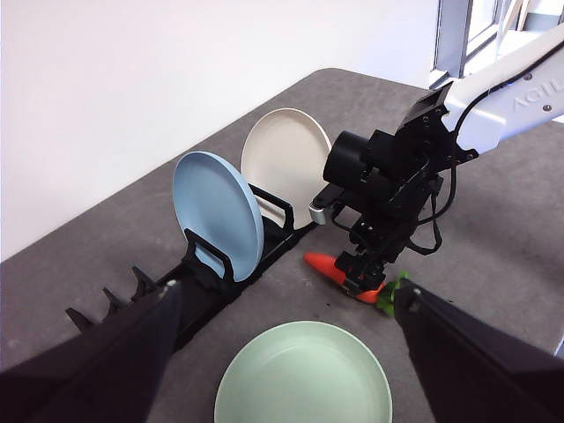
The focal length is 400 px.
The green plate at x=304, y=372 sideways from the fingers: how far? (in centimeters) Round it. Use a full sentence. The side-to-side move that centers the gripper on the green plate at x=304, y=372 is 2 centimeters right.
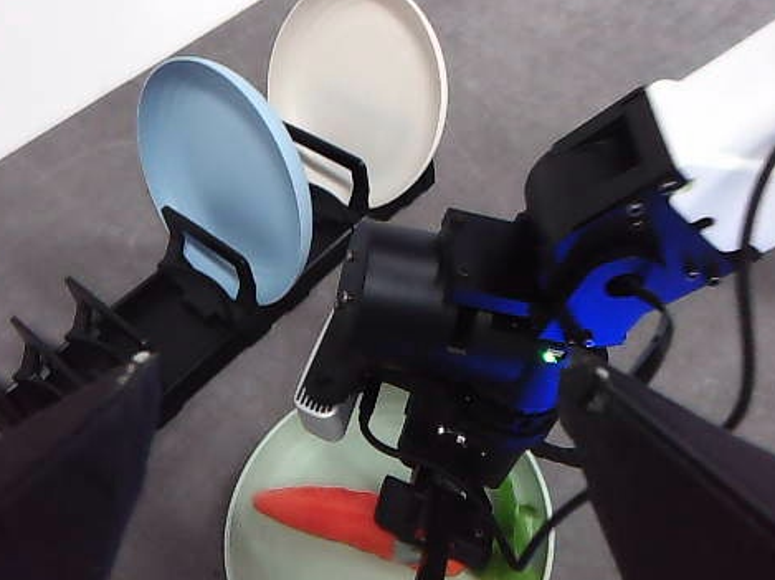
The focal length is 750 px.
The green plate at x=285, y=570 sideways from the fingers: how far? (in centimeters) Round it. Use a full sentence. The side-to-side move that centers the gripper on the green plate at x=285, y=570 is 5 centimeters left.
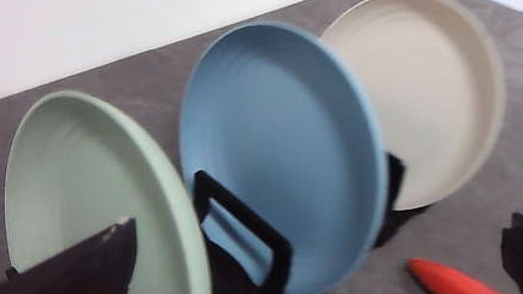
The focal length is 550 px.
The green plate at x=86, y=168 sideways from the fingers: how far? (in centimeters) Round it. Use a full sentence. The side-to-side move that centers the gripper on the green plate at x=86, y=168 is 15 centimeters left.
